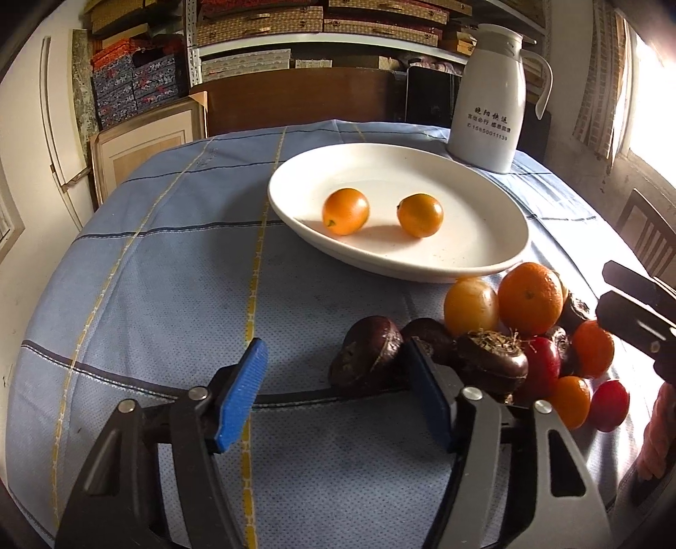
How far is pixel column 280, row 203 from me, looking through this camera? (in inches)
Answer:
8.0 in.
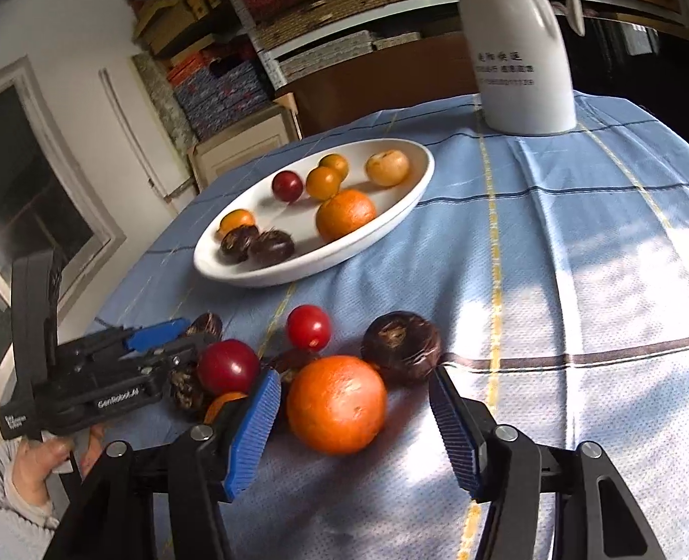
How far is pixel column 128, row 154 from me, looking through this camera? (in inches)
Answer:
43.8 in.
